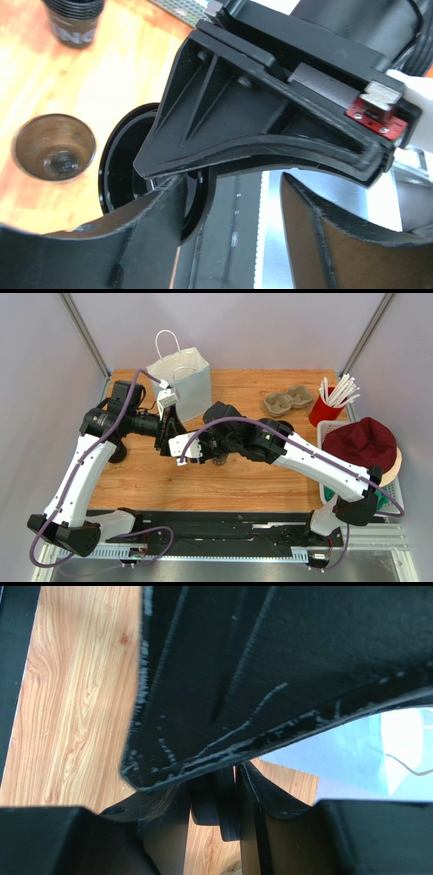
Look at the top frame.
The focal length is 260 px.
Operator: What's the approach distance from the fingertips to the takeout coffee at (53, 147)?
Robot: ~16.9cm.
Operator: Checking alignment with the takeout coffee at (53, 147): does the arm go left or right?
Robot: Left.
